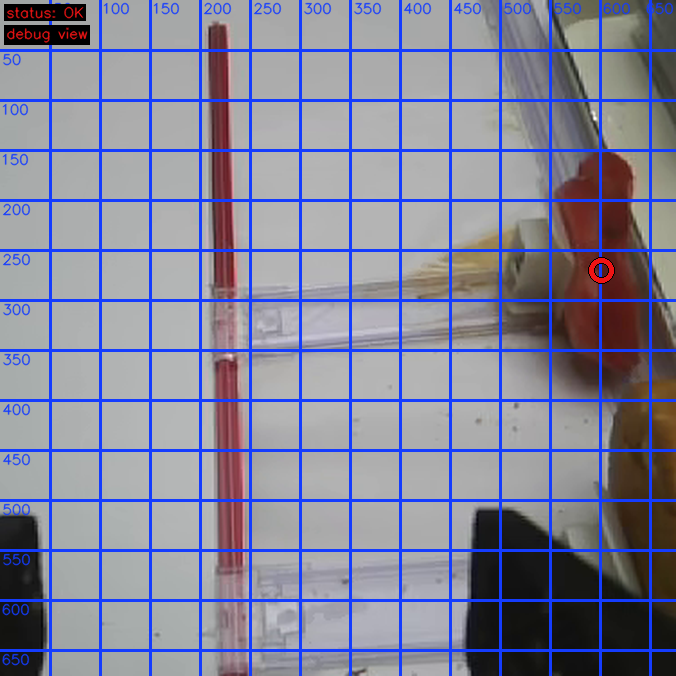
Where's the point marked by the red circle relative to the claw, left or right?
Should be right.

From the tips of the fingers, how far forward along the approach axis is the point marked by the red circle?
I'd say 23.1 cm.

